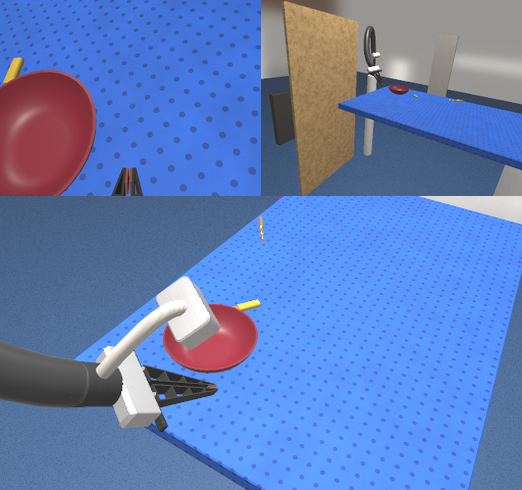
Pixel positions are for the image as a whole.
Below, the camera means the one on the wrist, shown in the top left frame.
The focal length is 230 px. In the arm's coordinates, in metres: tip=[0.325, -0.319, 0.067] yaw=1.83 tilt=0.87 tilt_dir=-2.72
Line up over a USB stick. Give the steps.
USB stick: at (14, 69)
Where the gripper would land if lowered vertically: (142, 183)
Offset right in the image ≈ -0.171 m
Offset up in the image ≈ 0.149 m
Image right, in the arm's axes = (cos(yaw), sin(yaw)) = (cos(1.83), sin(1.83)) = (-0.256, 0.967)
Image up, in the arm's axes = (-sin(yaw), cos(yaw)) = (-0.967, -0.256)
Move = offset right · image right + offset up · image up = -0.171 · (-0.256, 0.967) + 0.149 · (-0.967, -0.256) = (-0.100, -0.204) m
Goal = tip + move = (0.325, -0.319) + (-0.100, -0.204) = (0.225, -0.523) m
Distance to move = √((-0.100)² + (-0.204)²) = 0.227 m
Lined up to begin with (within 0.02 m)? 0.227 ≥ 0.02, so no
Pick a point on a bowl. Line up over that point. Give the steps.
Bowl: at (44, 133)
Where the gripper would land if lowered vertically: (142, 183)
Offset right in the image ≈ -0.110 m
Offset up in the image ≈ 0.057 m
Image right, in the arm's axes = (cos(yaw), sin(yaw)) = (cos(1.83), sin(1.83)) = (-0.256, 0.967)
Image up, in the arm's axes = (-sin(yaw), cos(yaw)) = (-0.967, -0.256)
Move = offset right · image right + offset up · image up = -0.110 · (-0.256, 0.967) + 0.057 · (-0.967, -0.256) = (-0.027, -0.121) m
Goal = tip + move = (0.325, -0.319) + (-0.027, -0.121) = (0.298, -0.440) m
Distance to move = √((-0.027)² + (-0.121)²) = 0.124 m
Lined up to begin with (within 0.02 m)? 0.124 ≥ 0.02, so no
